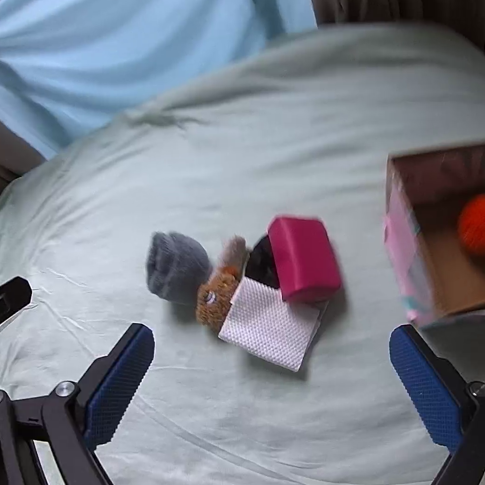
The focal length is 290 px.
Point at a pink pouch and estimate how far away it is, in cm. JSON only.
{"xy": [309, 274], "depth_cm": 29.3}
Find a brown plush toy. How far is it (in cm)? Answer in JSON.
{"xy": [212, 297], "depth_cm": 32.9}
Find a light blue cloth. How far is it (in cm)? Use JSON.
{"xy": [124, 15], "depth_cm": 55.2}
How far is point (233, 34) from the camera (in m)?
0.70
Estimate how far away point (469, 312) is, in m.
0.19
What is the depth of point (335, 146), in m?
0.41
